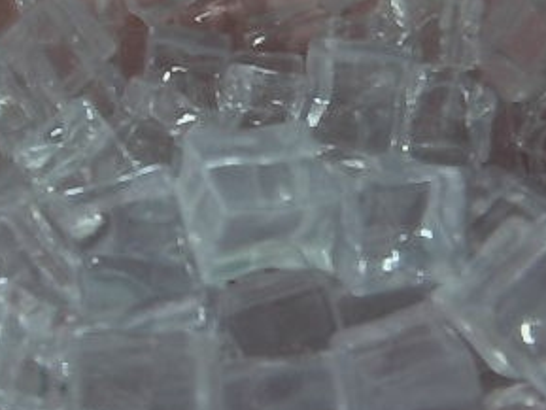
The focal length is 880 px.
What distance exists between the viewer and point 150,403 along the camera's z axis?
14.8 cm

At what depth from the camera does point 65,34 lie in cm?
19.7

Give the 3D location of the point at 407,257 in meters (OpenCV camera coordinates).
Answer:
(0.024, 0.009, 0.166)

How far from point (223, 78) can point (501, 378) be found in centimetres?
9.2

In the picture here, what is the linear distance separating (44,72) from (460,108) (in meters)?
0.093

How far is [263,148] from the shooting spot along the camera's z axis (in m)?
0.170

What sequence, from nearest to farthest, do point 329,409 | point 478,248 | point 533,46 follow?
point 329,409
point 478,248
point 533,46

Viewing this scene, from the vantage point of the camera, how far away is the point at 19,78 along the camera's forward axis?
7.46 inches

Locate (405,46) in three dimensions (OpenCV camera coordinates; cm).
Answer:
(3.1, -3.7, 20.8)

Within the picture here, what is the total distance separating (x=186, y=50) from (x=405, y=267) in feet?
0.255

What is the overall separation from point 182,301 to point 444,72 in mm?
83

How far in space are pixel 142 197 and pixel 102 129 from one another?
25 millimetres

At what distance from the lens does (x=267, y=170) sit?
166 mm

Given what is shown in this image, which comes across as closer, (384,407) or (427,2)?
(384,407)

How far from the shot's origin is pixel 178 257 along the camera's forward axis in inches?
6.40

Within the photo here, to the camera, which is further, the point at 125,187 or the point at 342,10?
the point at 342,10

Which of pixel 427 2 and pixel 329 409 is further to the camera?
pixel 427 2

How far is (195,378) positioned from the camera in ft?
0.496

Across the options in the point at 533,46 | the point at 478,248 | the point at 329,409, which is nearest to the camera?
the point at 329,409

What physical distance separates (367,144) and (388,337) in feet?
0.182

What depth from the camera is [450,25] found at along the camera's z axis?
0.208 meters

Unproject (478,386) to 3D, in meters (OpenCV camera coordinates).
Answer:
(0.034, 0.030, 0.154)

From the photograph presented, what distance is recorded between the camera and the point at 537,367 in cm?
15.3
